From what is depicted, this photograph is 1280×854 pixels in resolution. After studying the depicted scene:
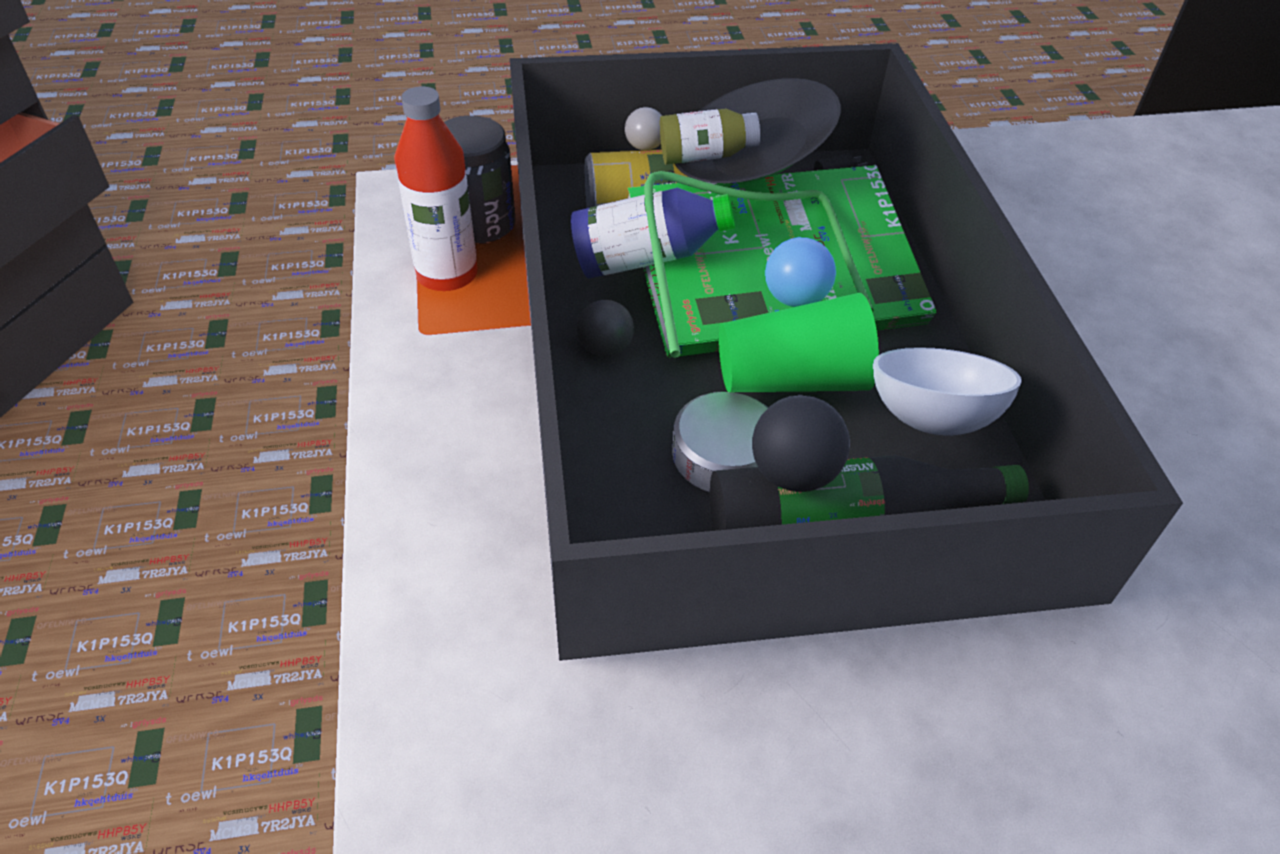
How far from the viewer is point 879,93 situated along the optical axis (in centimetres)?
104.9

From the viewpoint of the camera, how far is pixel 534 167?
1.059 meters

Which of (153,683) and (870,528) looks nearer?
(870,528)

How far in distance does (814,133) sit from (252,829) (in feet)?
3.995

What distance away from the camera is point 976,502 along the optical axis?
0.729 m

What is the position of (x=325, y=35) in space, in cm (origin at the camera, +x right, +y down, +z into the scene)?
(-94.4, -117.5, 296.6)

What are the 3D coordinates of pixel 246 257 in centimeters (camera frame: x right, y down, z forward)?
(-90.2, -38.8, 226.5)

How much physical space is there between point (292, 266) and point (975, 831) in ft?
6.616

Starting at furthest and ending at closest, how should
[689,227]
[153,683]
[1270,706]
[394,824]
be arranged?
1. [153,683]
2. [689,227]
3. [1270,706]
4. [394,824]

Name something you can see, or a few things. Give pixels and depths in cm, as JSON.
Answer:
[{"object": "bottle", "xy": [861, 492], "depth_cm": 70.2}, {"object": "plate", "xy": [782, 131], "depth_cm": 93.7}]

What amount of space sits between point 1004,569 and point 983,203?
0.340 meters

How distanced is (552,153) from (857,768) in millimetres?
701

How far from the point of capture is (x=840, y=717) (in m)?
0.652

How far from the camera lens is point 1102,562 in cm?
66.9

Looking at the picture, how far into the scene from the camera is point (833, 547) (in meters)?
0.612

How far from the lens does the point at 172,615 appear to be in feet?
5.387

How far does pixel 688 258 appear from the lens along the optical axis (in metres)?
0.879

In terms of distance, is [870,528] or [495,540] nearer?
[870,528]
